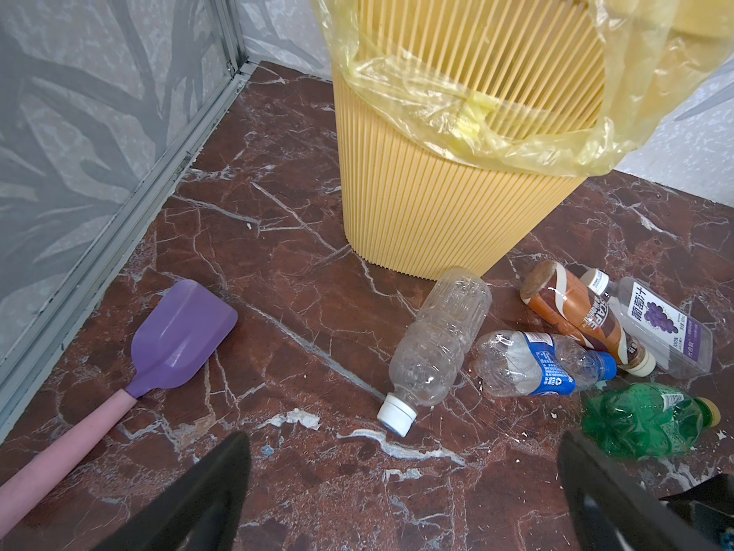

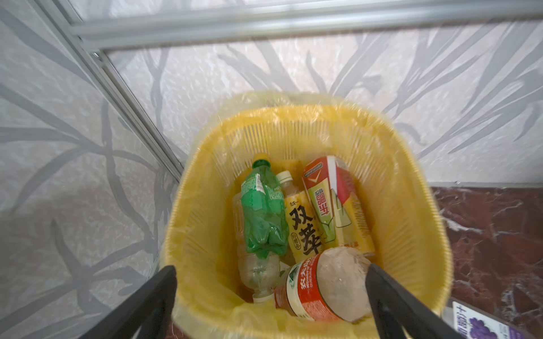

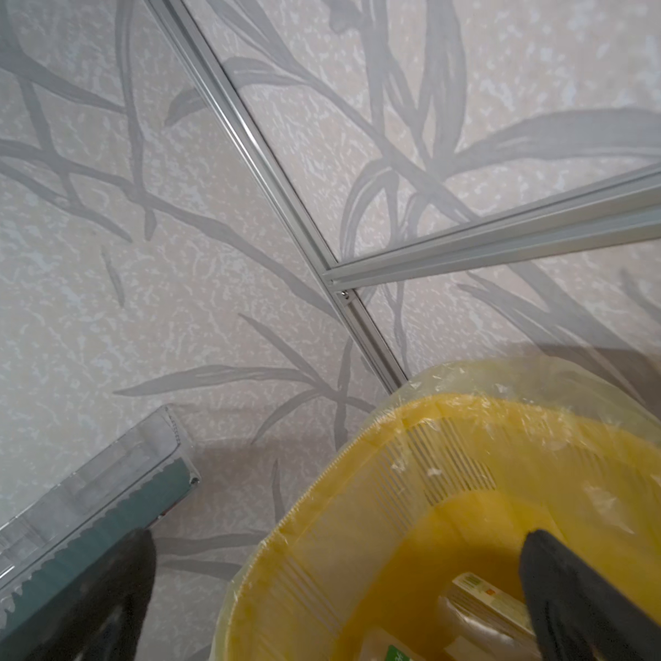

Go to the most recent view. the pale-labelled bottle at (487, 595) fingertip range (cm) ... 32.5
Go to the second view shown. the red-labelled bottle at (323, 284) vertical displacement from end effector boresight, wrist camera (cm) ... 8.6 down
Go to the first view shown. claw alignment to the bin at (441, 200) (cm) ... 3.3 right / 2.6 up
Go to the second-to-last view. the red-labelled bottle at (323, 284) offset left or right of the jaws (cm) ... 5.2 right
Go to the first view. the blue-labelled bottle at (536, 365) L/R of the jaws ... right
